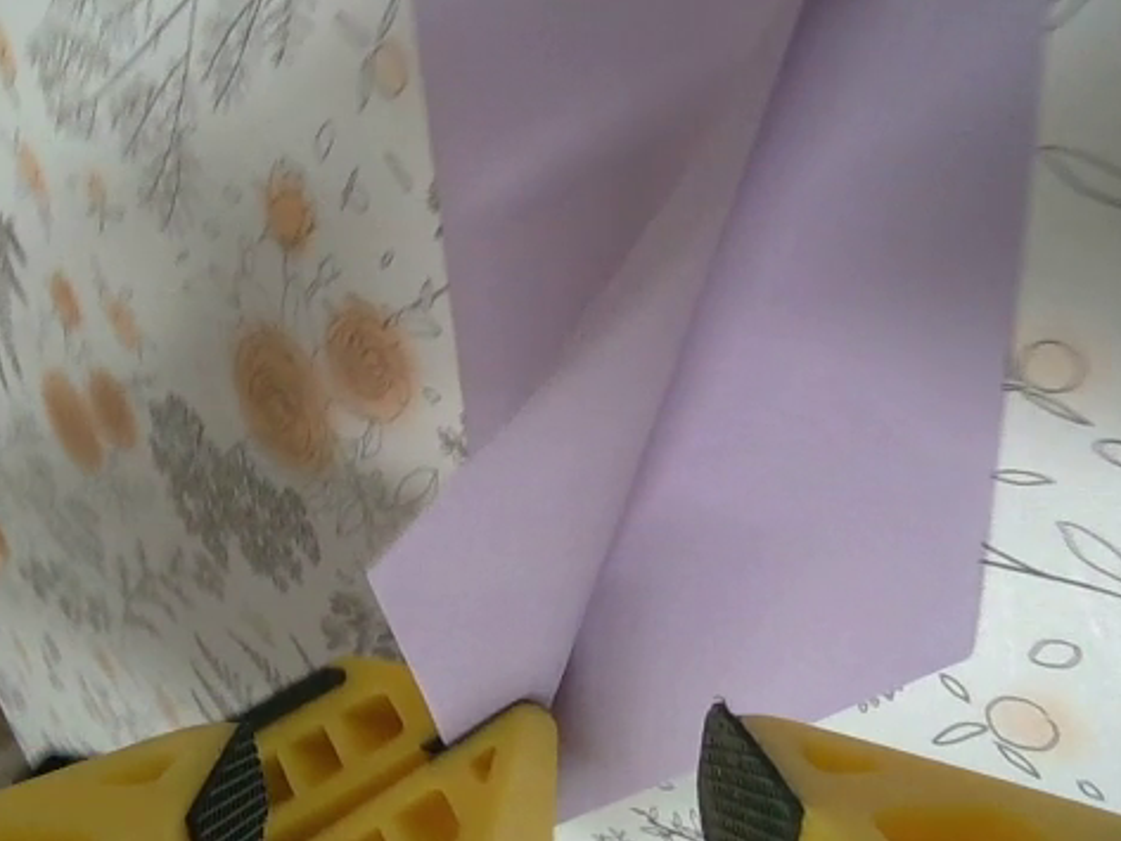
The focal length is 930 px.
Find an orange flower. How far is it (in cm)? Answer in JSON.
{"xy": [280, 392], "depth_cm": 23.6}
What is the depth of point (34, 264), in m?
0.315
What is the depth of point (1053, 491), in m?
0.118
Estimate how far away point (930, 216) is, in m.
0.114
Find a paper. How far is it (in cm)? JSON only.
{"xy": [721, 493], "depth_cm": 15.2}
